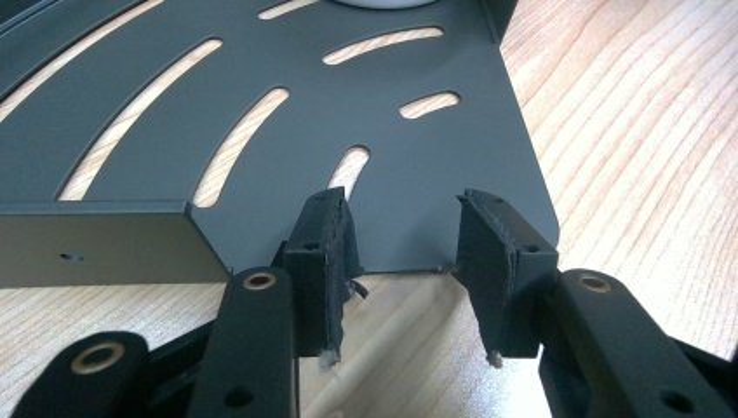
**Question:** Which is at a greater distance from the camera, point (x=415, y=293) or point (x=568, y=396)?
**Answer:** point (x=415, y=293)

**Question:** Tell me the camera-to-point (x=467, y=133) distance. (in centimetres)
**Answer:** 13.1 cm

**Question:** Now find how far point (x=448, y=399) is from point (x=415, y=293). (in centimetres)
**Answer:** 2.8 cm

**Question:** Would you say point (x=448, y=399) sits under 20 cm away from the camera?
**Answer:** yep

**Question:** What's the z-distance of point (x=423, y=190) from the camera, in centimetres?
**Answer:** 11.5 cm

